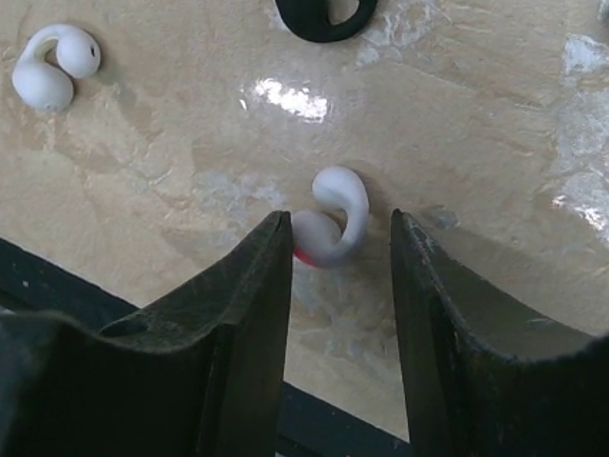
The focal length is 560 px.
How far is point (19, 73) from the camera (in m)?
0.164
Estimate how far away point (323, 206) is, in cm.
16.1
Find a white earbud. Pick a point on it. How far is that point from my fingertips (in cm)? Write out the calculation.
Where the fingertips would meet: at (342, 225), depth ≈ 14.9 cm
White earbud: at (46, 90), depth ≈ 16.5 cm
Ahead = object depth − fingertip depth = 16.5 − 14.9 = 1.6 cm
Right of the fingertips ≈ -8.8 cm
Down from the fingertips ≈ -3.8 cm
Total distance = √(ahead² + right² + down²) = √(1.6² + (-8.8)² + (-3.8)²) = 9.7 cm
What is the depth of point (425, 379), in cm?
8.3
